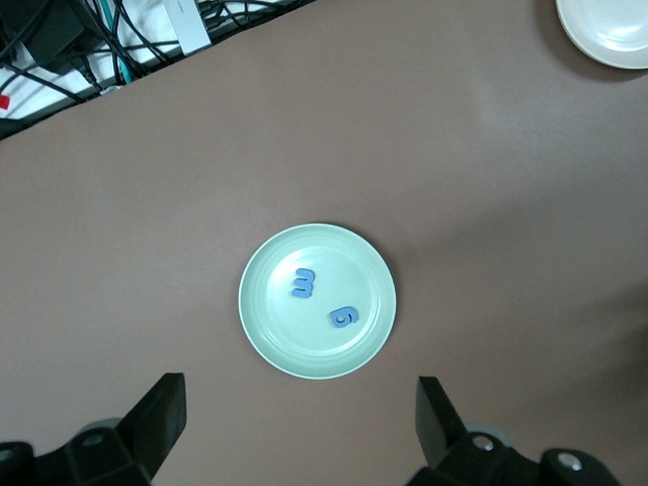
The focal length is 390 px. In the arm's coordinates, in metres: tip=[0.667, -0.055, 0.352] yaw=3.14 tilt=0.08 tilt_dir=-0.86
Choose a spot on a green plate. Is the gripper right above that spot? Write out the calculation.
Green plate: at (318, 293)
Going straight down, the gripper lands at: (333, 287)
Error right in the picture ≈ -0.021 m
Error up in the picture ≈ -0.007 m
Picture right, in the arm's axes = (cos(yaw), sin(yaw)) = (cos(3.14), sin(3.14)) = (-1.000, 0.002)
Picture up, in the arm's axes = (-sin(yaw), cos(yaw)) = (-0.002, -1.000)
Move = error right × picture right + error up × picture up = -0.021 × (-1.000, 0.002) + (-0.007) × (-0.002, -1.000) = (0.021, 0.007) m
Goal = tip + move = (0.667, -0.055) + (0.021, 0.007) = (0.688, -0.048) m
Distance to move = √(0.021² + 0.007²) = 0.022 m
Lined up (within 0.02 m)? 0.022 ≥ 0.02, so no
